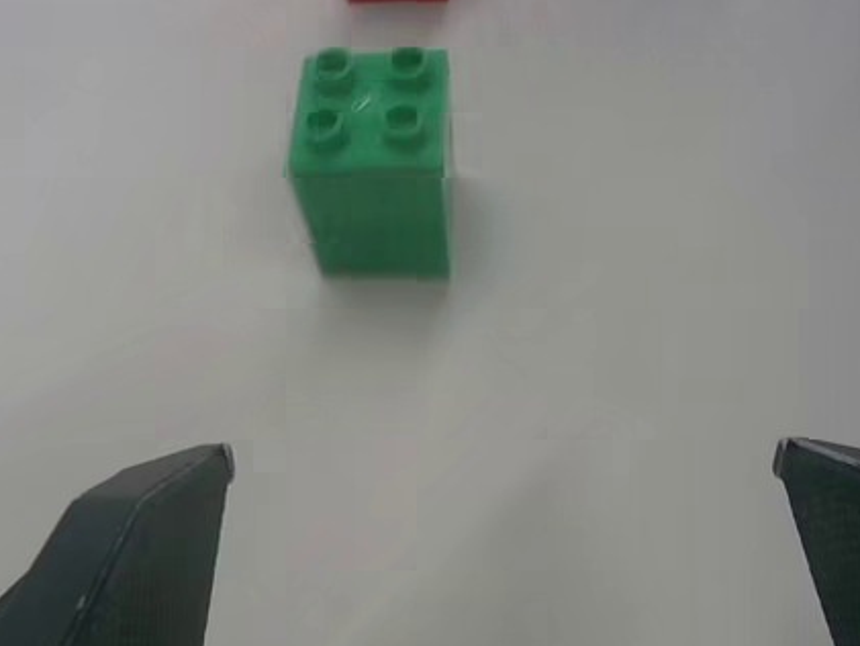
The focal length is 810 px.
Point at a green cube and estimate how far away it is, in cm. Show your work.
Position in the image: (368, 140)
Edges: (366, 54), (368, 273)
Size in the image = sqrt((368 - 366)^2 + (273 - 54)^2) = 219 px
True size: about 4.7 cm
Distance = focal length * true size / size in the image = 810 * 4.7 / 219 = 17.4 cm
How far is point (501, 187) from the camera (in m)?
0.20
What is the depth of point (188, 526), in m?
0.09
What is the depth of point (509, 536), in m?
0.15
